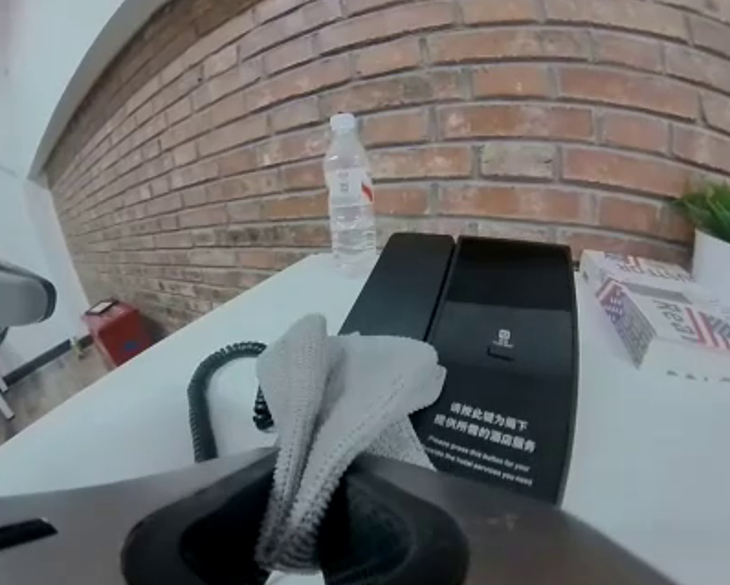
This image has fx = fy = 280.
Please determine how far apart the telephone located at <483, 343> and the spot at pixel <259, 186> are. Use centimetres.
57.7 cm
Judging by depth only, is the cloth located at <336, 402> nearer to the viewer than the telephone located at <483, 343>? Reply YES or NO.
YES
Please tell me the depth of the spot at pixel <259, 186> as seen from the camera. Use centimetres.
56.1 cm
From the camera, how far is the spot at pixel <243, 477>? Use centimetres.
6.5 cm
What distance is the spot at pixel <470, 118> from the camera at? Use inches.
15.1 in
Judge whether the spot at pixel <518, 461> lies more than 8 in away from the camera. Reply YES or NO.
NO
